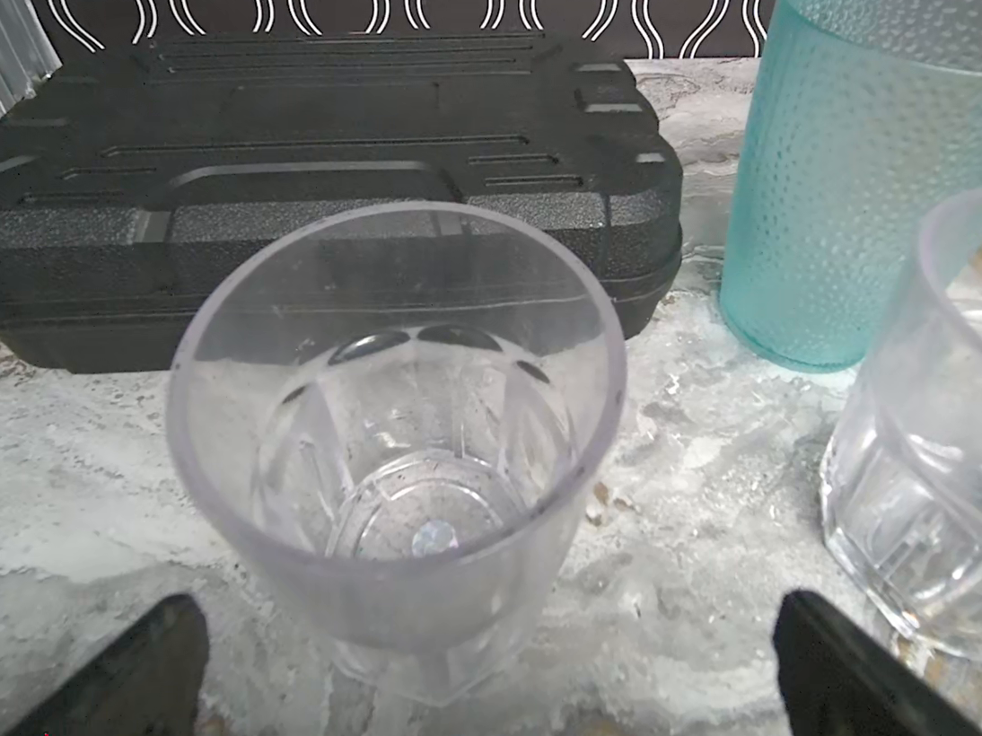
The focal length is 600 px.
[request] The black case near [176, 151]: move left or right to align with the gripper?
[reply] right
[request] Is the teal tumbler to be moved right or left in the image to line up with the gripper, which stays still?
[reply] left
